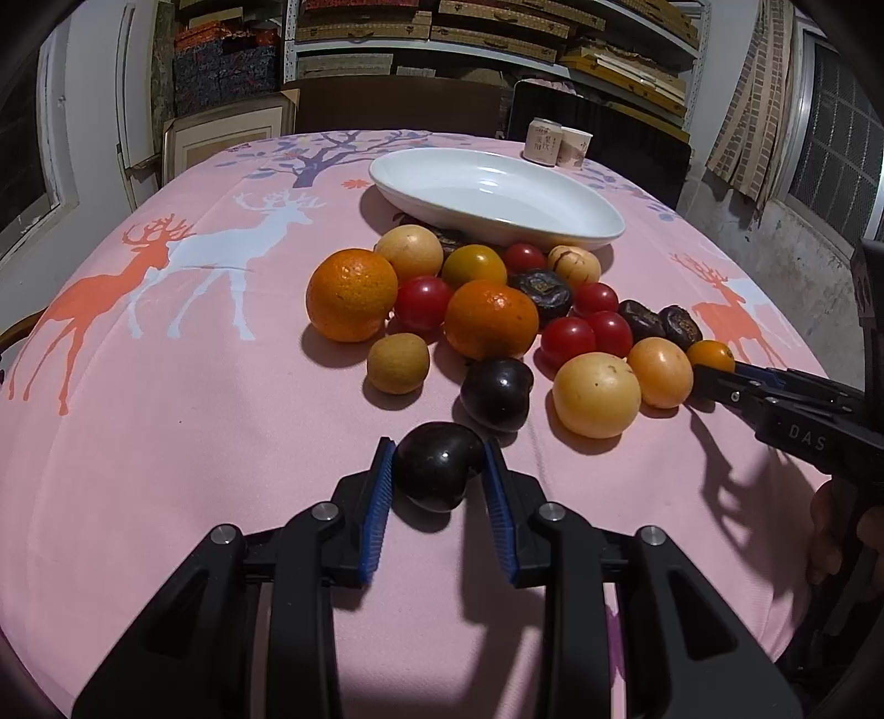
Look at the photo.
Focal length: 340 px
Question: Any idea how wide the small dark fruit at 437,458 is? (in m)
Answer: 0.025m

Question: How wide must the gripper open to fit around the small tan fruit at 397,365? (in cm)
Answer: 2.6cm

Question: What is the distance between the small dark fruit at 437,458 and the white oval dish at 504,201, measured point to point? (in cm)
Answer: 31.2cm

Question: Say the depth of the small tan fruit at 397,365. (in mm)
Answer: 139mm

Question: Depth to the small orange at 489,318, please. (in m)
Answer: 0.147m

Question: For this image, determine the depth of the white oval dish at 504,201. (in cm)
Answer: 32.8cm

